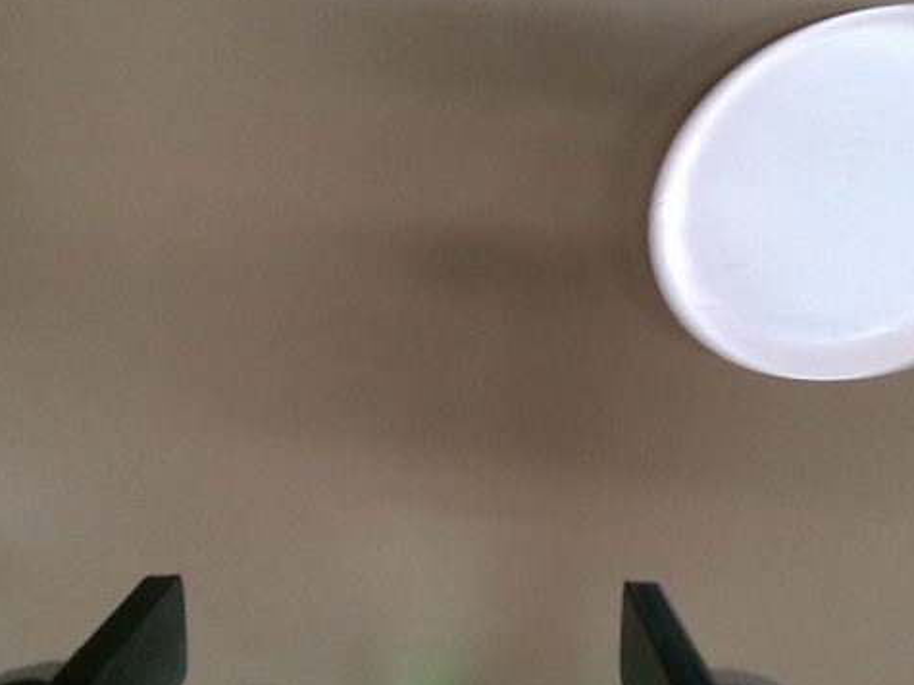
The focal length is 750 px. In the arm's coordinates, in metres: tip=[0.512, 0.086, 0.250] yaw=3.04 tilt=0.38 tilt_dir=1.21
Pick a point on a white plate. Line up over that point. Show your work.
White plate: pixel (863, 199)
Spot straight below the gripper: (481, 214)
Gap right in the picture: about 0.186 m
Gap up in the picture: about 0.015 m
Picture right, in the arm's axes = (cos(yaw), sin(yaw)) = (cos(3.04), sin(3.04)) = (-0.995, 0.101)
Picture up, in the arm's axes = (-sin(yaw), cos(yaw)) = (-0.101, -0.995)
Move = gap right * picture right + gap up * picture up = 0.186 * (-0.995, 0.101) + 0.015 * (-0.101, -0.995) = (-0.187, 0.004) m
Goal = tip + move = (0.512, 0.086) + (-0.187, 0.004) = (0.325, 0.090) m
Length of the move = sqrt((-0.187)^2 + 0.004^2) = 0.187 m
Already lined up (within 0.02 m)? 0.187 >= 0.02, so no
